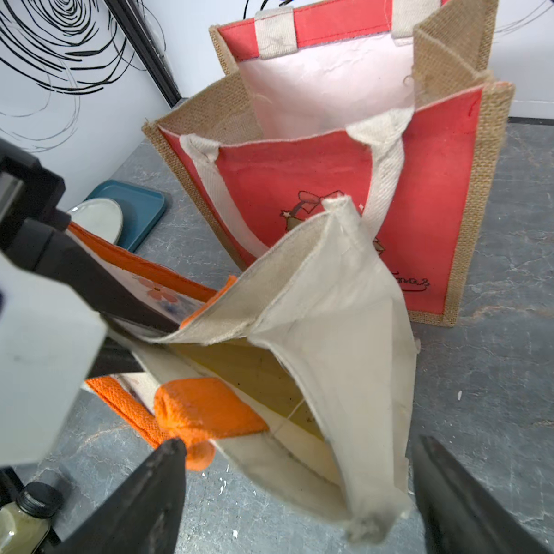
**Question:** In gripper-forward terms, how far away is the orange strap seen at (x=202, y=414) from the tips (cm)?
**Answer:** 2.5 centimetres

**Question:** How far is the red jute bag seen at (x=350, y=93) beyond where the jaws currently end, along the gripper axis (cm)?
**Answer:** 29.6 centimetres

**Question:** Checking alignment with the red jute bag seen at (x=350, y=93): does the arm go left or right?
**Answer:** right

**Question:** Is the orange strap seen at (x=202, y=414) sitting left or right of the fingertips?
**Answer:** left

